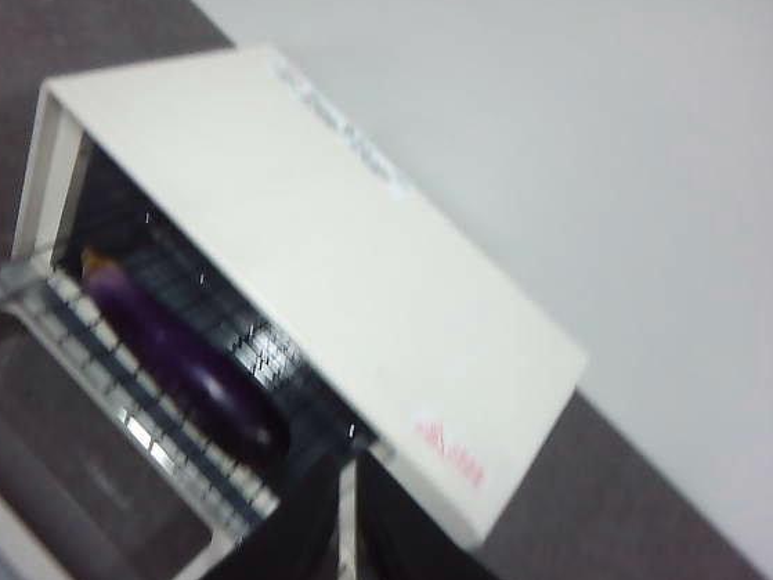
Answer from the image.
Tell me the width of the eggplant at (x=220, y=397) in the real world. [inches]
Approximately 1.8 in.
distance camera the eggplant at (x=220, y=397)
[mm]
Approximately 414 mm.
